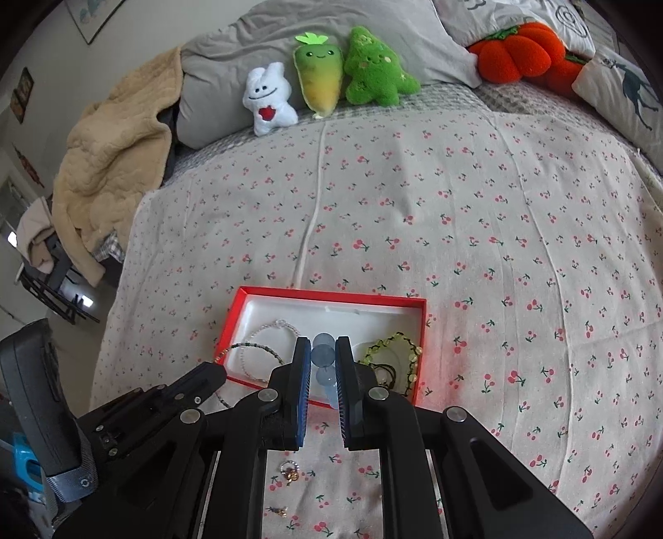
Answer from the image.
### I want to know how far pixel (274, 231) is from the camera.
Approximately 14.0 inches

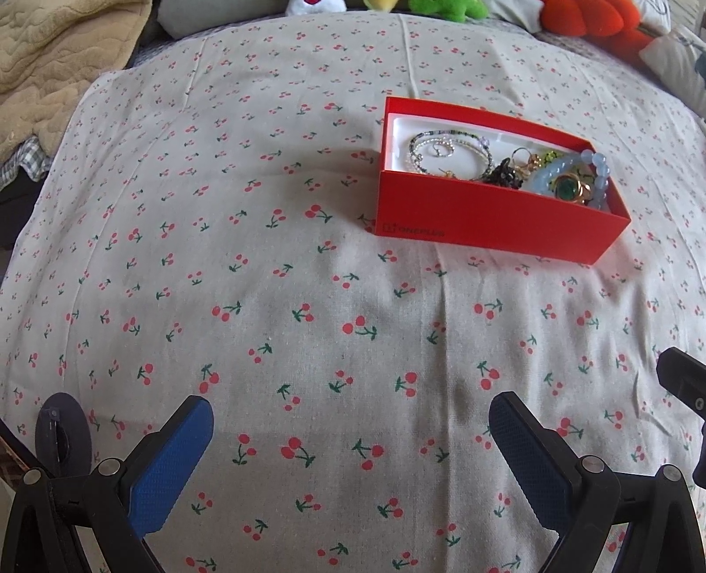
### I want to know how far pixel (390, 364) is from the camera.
Approximately 6.8 inches

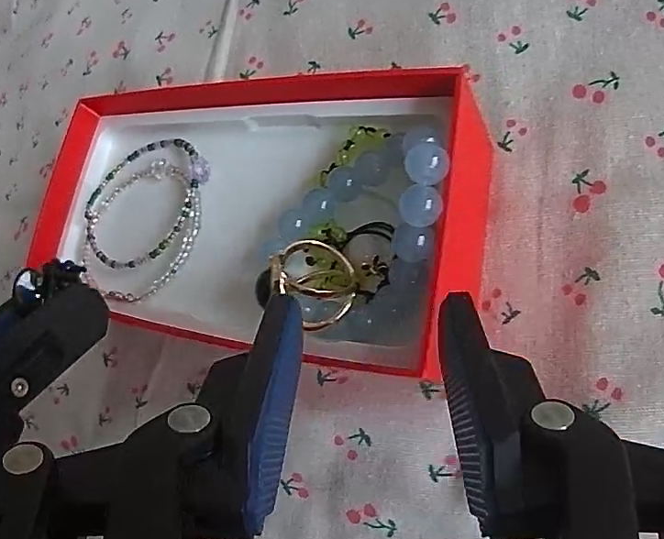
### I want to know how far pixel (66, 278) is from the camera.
Approximately 6.4 inches

